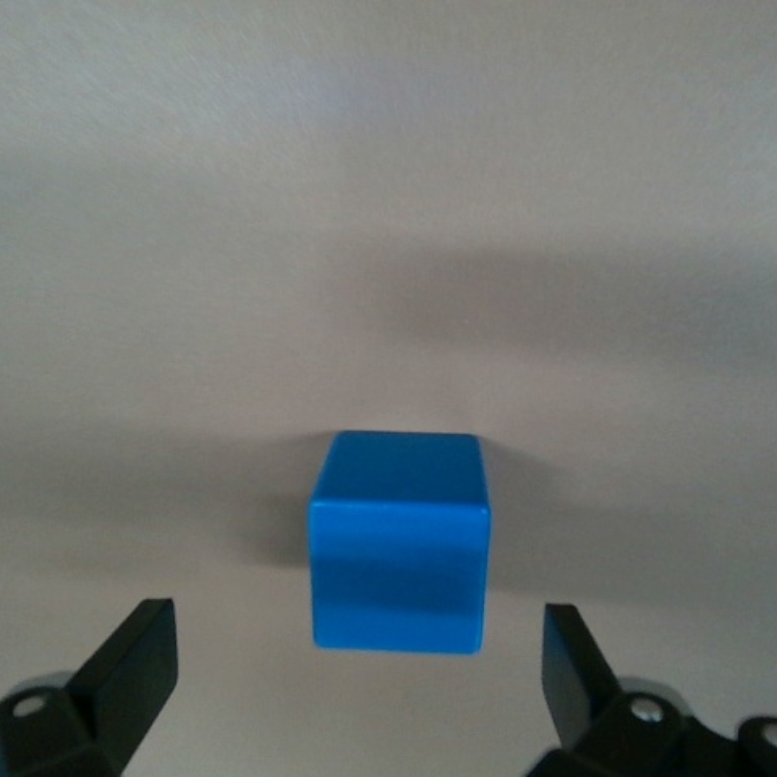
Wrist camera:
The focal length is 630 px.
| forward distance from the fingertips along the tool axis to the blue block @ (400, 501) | 0.2 in |
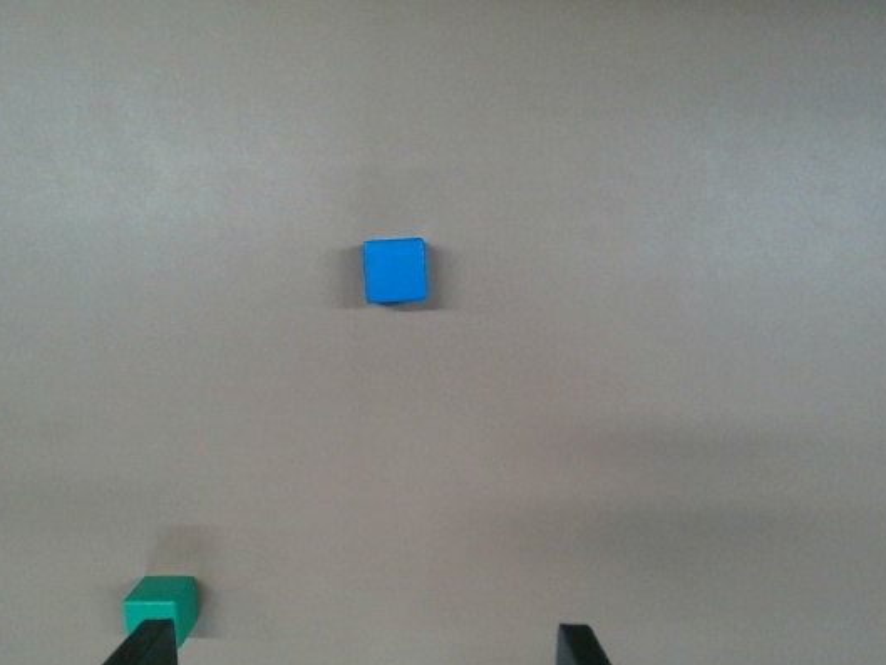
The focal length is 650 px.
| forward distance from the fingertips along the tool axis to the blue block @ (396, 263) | 14.7 in |
